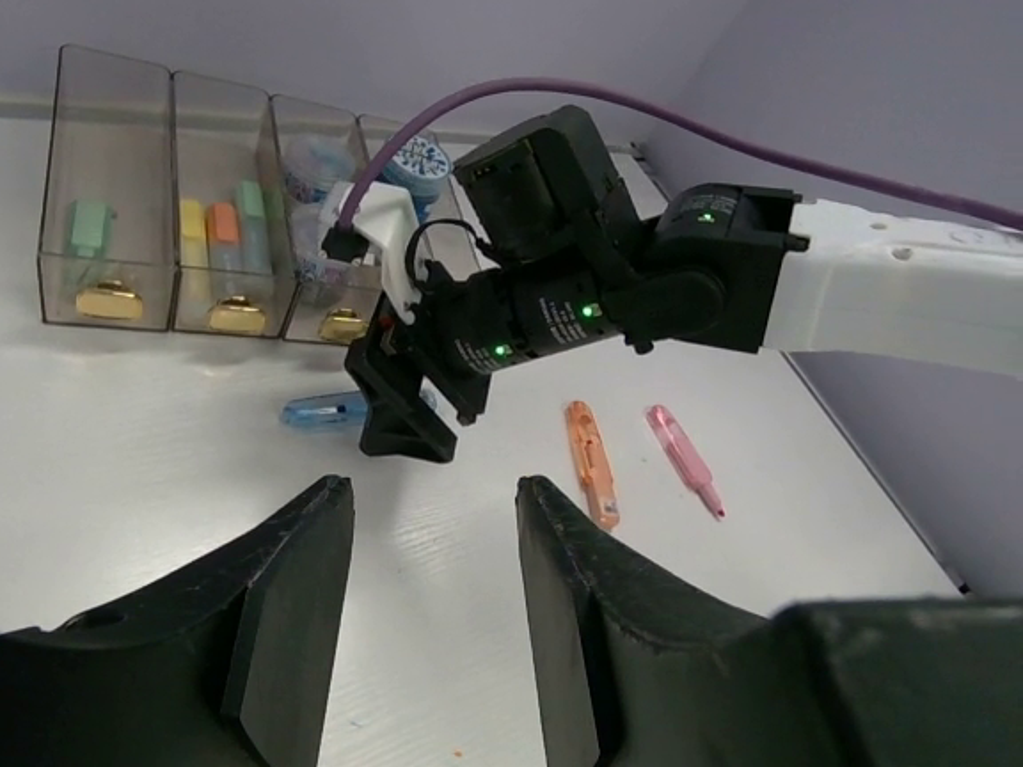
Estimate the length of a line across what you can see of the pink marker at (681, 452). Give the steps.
Physical size ≈ 11.6 cm
Edge pixels: (652, 407), (722, 516)
Size in pixels = √((722 - 652)² + (516 - 407)²) = 130 px
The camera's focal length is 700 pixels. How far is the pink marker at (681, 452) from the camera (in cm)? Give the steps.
Distance from the camera = focal length · physical size / size in pixels = 700 · 11.6 / 130 = 62.5 cm
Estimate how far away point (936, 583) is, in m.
0.695
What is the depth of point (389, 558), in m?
0.461
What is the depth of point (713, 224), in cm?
32.0
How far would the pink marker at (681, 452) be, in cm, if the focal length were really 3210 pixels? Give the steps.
Distance from the camera = focal length · physical size / size in pixels = 3210 · 11.6 / 130 = 286.4 cm
